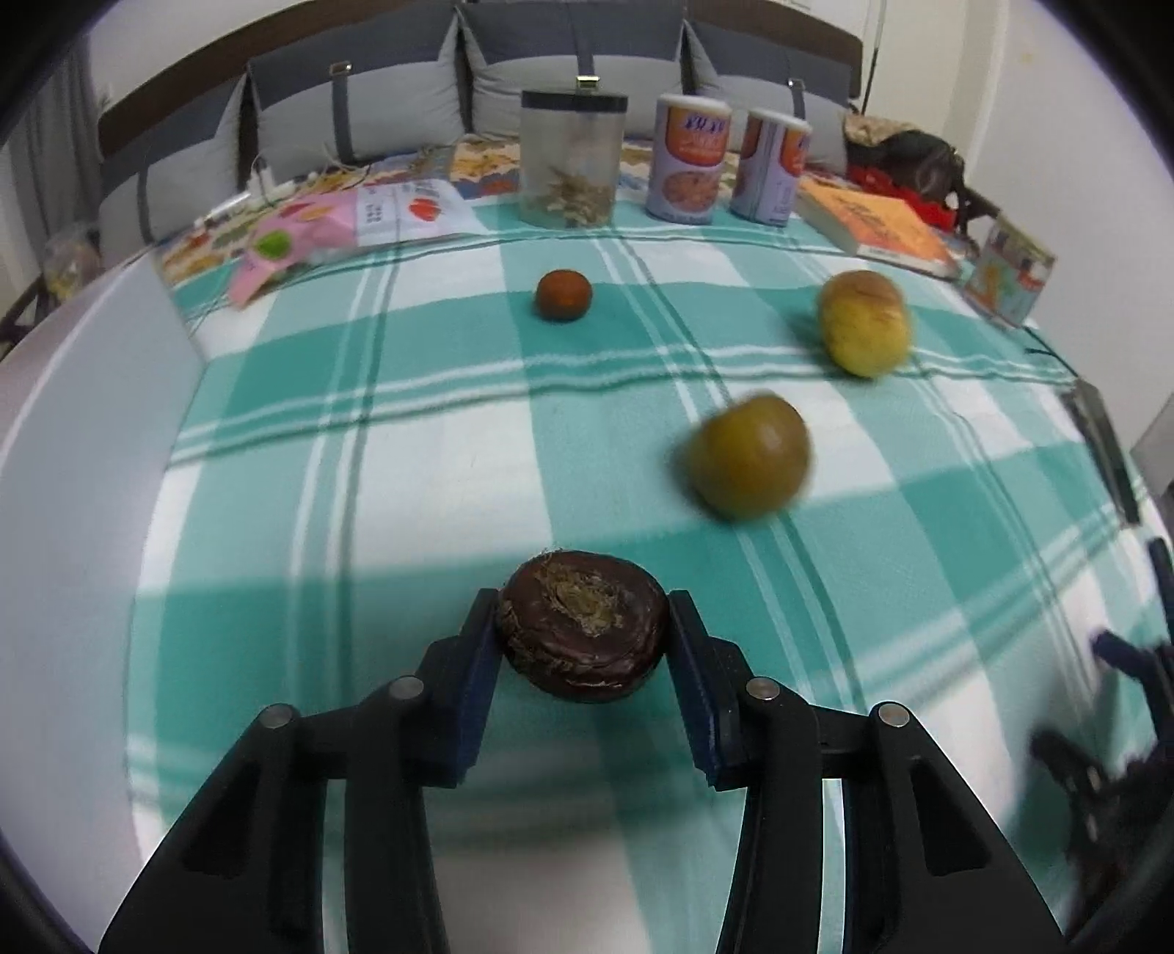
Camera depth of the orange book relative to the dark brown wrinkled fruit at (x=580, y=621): farther.
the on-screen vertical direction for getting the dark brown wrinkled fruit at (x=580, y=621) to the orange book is up
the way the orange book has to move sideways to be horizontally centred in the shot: left.
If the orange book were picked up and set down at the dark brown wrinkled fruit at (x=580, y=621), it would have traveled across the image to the left.
